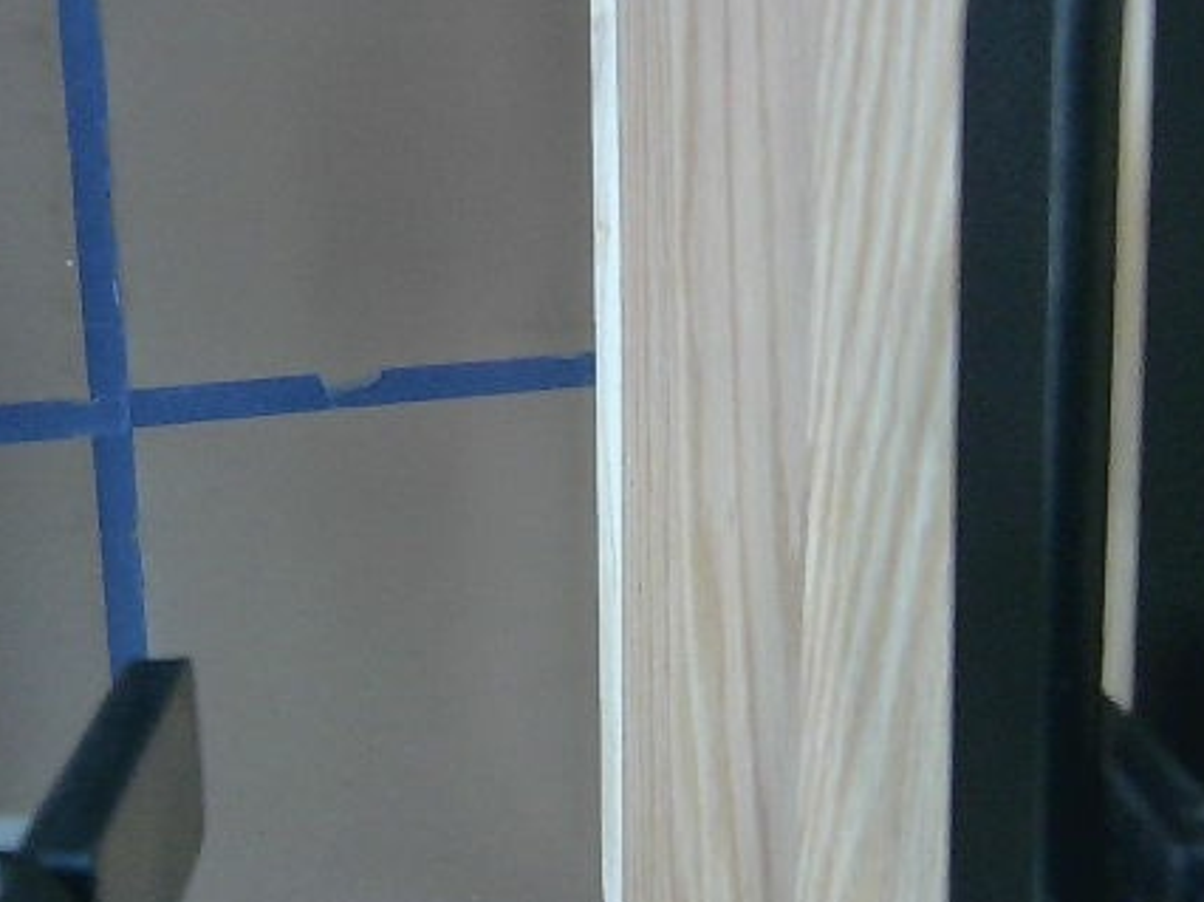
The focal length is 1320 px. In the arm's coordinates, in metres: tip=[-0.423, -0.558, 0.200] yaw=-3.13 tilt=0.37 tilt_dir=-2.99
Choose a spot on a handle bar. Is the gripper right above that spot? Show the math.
Handle bar: at (1024, 408)
Going straight down, the gripper lands at: (282, 415)
Gap right in the image ~ 0.023 m
Gap up in the image ~ 0.041 m
Image right, in the arm's axes = (cos(yaw), sin(yaw)) = (cos(-3.13), sin(-3.13)) = (-1.000, -0.012)
Image up, in the arm's axes = (-sin(yaw), cos(yaw)) = (0.012, -1.000)
Move = gap right * image right + gap up * image up = 0.023 * (-1.000, -0.012) + 0.041 * (0.012, -1.000) = (-0.023, -0.041) m
Goal = tip + move = (-0.423, -0.558) + (-0.023, -0.041) = (-0.446, -0.599) m
Length of the move = sqrt((-0.023)**2 + (-0.041)**2) = 0.047 m
Lined up (within 0.02 m)? 0.047 >= 0.02, so no
